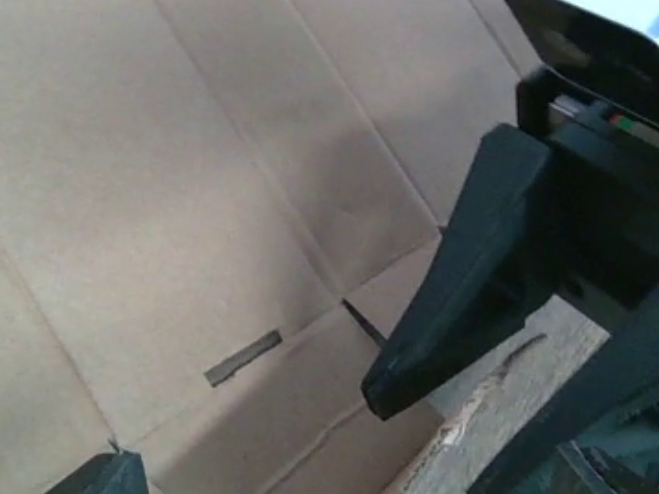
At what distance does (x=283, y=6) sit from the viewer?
295 mm

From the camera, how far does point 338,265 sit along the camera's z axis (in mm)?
243

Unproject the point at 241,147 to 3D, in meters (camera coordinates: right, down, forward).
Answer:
(-0.029, -0.033, 0.241)

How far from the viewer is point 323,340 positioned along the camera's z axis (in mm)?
223

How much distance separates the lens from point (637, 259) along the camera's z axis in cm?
18.8

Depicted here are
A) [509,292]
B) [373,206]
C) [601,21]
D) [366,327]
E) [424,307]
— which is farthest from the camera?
[373,206]

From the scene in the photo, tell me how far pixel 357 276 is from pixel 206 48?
96mm

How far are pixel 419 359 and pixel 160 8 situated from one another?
0.504ft

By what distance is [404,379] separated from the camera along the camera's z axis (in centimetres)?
17.8

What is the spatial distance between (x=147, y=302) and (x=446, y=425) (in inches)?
4.22

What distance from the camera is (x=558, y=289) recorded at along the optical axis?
0.217 metres

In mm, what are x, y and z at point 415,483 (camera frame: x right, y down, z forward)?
(26, 72, 220)

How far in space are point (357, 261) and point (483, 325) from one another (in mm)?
65

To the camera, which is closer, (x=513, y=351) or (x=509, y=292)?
(x=509, y=292)

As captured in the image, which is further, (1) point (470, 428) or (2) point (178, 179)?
(1) point (470, 428)

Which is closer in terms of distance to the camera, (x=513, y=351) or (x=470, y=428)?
(x=470, y=428)

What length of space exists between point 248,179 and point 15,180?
75mm

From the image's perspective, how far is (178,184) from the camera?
21.6 centimetres

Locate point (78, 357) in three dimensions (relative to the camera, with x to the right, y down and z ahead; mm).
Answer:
(-60, 26, 172)

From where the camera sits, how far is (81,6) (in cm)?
22.5

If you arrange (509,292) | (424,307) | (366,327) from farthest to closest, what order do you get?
(366,327), (509,292), (424,307)

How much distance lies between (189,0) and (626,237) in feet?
0.563

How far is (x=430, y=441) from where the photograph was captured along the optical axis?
0.742ft
